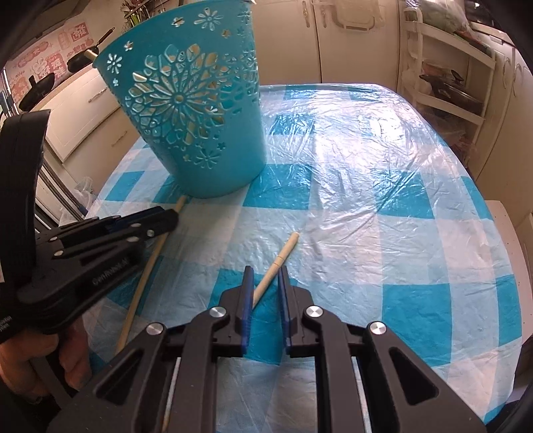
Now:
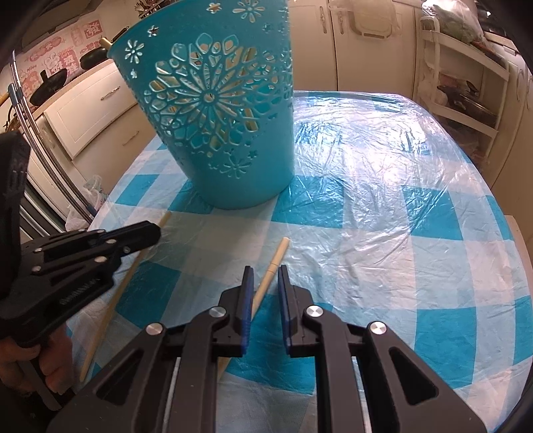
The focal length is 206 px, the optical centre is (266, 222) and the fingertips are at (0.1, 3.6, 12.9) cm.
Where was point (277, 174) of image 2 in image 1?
[247, 163]
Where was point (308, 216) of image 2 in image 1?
[277, 200]
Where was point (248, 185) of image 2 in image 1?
[219, 174]
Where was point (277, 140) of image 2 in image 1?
[244, 132]
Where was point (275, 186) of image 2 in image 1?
[246, 174]
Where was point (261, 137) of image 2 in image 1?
[227, 130]
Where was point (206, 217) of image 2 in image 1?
[185, 206]
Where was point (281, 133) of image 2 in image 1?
[248, 126]
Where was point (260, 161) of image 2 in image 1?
[228, 152]
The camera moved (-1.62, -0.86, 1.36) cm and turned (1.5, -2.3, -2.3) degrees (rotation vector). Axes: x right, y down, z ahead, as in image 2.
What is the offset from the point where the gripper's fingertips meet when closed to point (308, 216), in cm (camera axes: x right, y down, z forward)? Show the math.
Match in image 1: (277, 200)
Lens distortion: small
Without the rotation = (277, 200) rotated by (-1.5, 2.3, 2.3) degrees = (286, 206)
Shift in x = 286 - 308 = -22 px
Pixels from centre = 286 - 266 = 20 px
Depth = (focal length * move right - pixels from centre * move ahead) / shift = (206 * (-1.62) - 20 * 1.36) / (-22) = (-333.72 - 27.2) / (-22) = -360.92 / (-22) = 16.4 cm
Right of the camera ~ 3.5 cm
Down from the camera ~ -0.5 cm
From the fingertips = (right, down, depth) - fingertips = (3.5, -0.5, 16.4) - (0.1, 3.6, 12.9) = (3.4, -4.1, 3.5) cm
Between the fingers? no
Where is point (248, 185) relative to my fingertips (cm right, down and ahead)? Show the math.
Match in image 1: (219, 174)
Lens distortion: too large to triangulate
Depth ~ 15.3 cm
Right of the camera ~ -1.4 cm
Down from the camera ~ -2.9 cm
From the fingertips = (right, down, depth) - fingertips = (-1.4, -2.9, 15.3) - (0.1, 3.6, 12.9) = (-1.5, -6.5, 2.4) cm
Between the fingers? no
